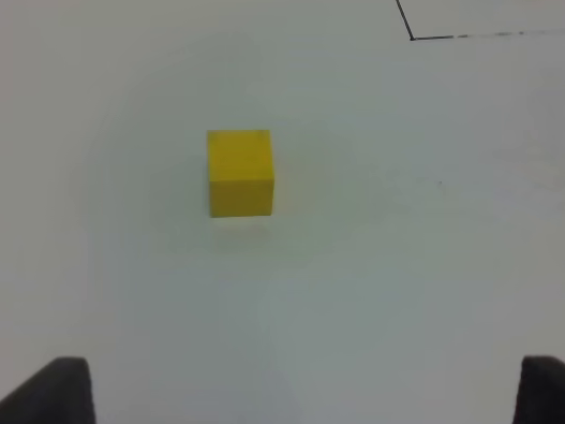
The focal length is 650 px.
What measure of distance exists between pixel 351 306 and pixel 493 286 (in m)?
0.090

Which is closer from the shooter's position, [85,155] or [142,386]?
[142,386]

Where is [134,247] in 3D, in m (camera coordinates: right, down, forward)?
(-0.088, 0.021, 0.390)

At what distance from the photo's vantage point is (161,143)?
0.440 metres

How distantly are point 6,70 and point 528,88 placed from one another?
1.259ft

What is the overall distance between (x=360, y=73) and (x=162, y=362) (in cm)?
26.7

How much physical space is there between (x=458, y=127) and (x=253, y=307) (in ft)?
0.685

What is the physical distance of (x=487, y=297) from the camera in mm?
387

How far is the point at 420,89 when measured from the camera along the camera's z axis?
49.0cm

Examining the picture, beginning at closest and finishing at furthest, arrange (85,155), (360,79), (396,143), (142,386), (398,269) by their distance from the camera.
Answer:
1. (142,386)
2. (398,269)
3. (85,155)
4. (396,143)
5. (360,79)

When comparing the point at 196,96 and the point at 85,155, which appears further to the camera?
the point at 196,96

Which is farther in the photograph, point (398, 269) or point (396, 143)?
point (396, 143)

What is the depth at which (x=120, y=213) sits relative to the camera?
0.404m

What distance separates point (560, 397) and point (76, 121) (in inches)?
15.68

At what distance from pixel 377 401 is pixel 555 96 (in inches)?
11.39

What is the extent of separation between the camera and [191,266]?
385mm

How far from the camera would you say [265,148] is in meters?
0.390

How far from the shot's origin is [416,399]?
346 millimetres

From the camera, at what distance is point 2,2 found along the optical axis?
51.2 centimetres

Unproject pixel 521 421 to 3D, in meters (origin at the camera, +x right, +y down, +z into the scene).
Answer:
(0.044, 0.038, 0.119)

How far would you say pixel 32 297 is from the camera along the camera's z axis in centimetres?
36.5

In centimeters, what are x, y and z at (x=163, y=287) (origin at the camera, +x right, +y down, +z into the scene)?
(-6.8, 4.3, 37.5)

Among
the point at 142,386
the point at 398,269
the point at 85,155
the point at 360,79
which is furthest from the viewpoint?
the point at 360,79
